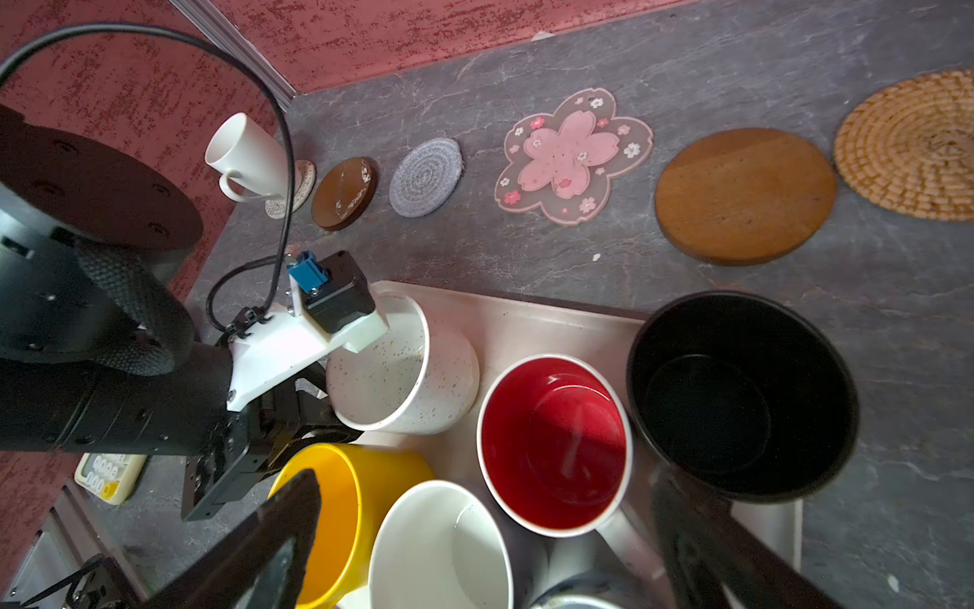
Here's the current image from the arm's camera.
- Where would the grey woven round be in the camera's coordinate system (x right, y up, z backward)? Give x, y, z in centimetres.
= (-6.0, 15.0, -42.3)
